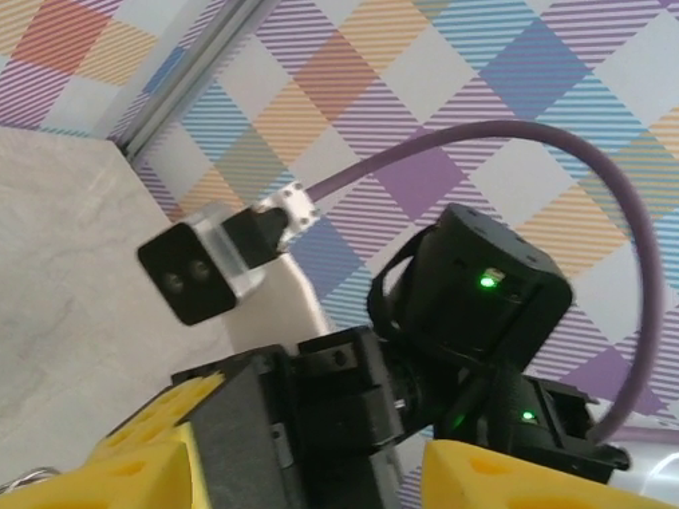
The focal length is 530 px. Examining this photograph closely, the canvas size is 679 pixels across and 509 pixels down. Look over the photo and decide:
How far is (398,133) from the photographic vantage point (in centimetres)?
69.8

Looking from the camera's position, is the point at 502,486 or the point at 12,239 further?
the point at 12,239

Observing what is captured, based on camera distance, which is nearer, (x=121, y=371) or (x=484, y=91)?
(x=121, y=371)

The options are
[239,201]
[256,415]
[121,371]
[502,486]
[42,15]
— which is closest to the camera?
[502,486]

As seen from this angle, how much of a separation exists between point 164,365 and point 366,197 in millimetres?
344

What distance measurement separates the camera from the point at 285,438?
0.182 m

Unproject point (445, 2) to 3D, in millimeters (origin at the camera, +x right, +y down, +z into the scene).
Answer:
(129, -311, 663)

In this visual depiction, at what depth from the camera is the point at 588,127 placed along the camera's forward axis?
0.625 m

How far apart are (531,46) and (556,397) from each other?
490 mm

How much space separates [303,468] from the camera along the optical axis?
187mm

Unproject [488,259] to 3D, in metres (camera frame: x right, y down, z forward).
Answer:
(0.063, 0.002, 0.230)

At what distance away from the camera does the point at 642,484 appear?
0.826 ft

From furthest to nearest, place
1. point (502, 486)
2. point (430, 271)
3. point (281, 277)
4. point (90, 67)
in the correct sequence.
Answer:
point (90, 67) > point (430, 271) > point (281, 277) > point (502, 486)

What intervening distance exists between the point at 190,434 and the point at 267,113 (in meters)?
0.660

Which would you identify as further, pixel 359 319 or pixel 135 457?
pixel 359 319

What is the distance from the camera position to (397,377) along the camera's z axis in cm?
24.5

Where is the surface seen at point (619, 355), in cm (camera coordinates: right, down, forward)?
(32.9, 11.9, 63.6)

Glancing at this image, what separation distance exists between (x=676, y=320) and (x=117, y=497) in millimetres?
683

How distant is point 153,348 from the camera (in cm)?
54.3

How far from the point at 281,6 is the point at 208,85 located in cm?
15.6

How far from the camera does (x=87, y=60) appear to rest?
0.633 metres

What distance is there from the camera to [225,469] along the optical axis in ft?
0.510

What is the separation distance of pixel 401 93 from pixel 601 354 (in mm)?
405
